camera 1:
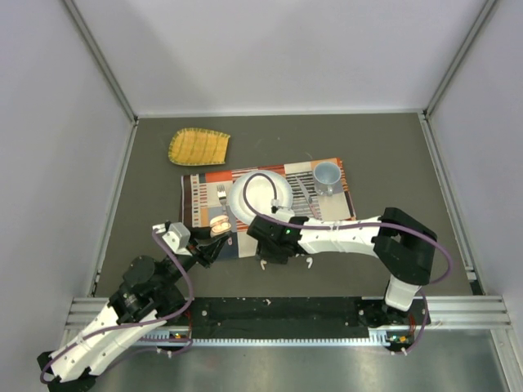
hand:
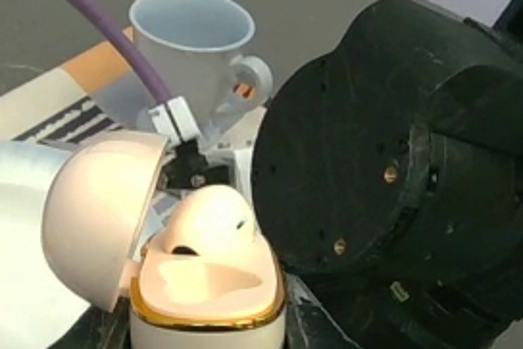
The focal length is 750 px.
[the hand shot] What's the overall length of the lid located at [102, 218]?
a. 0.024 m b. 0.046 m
a. 0.024 m
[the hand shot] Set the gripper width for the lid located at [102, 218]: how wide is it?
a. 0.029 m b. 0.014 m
b. 0.014 m
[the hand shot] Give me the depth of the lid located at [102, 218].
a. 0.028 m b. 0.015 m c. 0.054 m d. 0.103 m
d. 0.103 m
